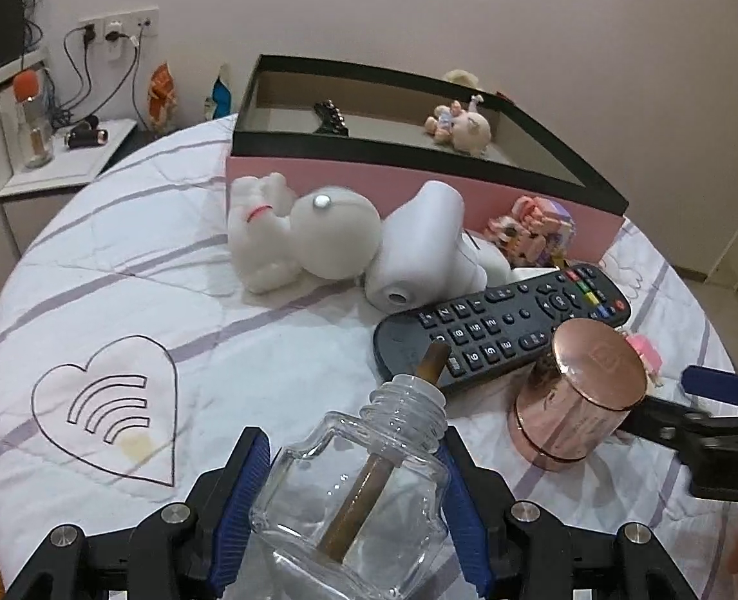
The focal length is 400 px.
Measured from the camera, the point at (147, 176) is 0.239 m away.
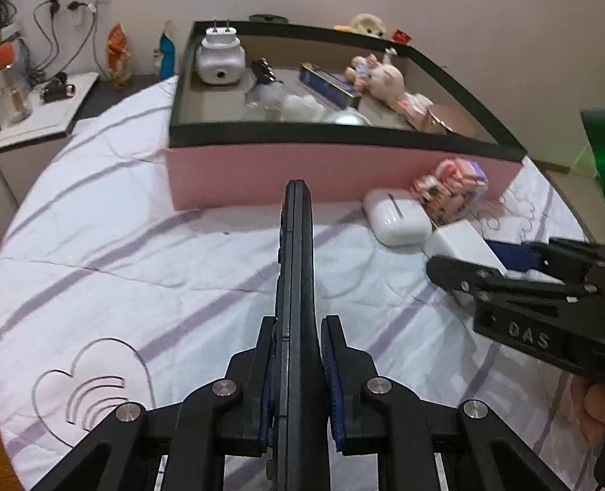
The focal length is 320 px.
Measured from the camera, the point at (125, 321) is 0.134 m away.
